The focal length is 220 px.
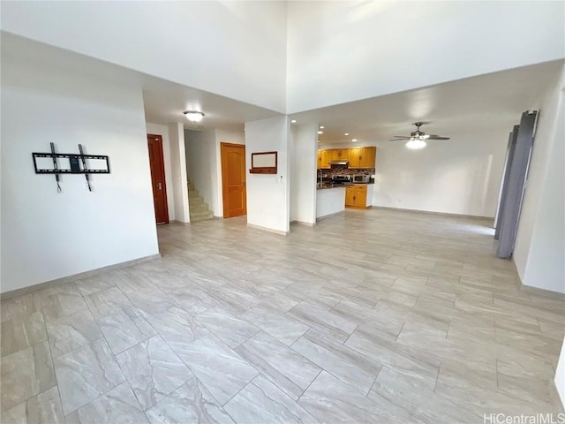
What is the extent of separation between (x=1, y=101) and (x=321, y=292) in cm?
421

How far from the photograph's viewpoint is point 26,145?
259 cm

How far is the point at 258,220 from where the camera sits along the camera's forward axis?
230 inches

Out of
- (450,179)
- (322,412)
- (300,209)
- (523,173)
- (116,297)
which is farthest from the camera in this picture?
(450,179)

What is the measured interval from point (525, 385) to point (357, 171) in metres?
8.65

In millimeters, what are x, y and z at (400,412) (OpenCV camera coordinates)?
(734, 1252, 1379)

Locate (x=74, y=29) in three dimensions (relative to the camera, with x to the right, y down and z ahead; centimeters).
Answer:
(-208, -182, 221)

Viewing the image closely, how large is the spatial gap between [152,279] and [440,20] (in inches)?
203

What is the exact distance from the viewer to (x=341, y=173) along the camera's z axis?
9875 mm

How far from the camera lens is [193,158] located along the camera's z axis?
7508 mm

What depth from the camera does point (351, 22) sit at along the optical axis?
363 centimetres

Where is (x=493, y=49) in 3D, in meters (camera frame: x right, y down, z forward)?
(2.44, -1.89, 2.56)

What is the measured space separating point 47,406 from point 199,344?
934mm

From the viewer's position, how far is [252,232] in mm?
5449

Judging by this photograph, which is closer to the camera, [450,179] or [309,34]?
[309,34]

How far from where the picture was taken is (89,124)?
2992 mm

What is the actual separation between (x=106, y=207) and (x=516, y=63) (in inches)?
215

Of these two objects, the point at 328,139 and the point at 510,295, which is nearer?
the point at 510,295

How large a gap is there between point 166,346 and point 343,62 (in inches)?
181

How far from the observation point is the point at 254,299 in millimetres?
2609

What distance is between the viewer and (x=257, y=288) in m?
2.85

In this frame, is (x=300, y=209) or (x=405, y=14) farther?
(x=300, y=209)

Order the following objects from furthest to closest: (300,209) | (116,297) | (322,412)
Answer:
1. (300,209)
2. (116,297)
3. (322,412)
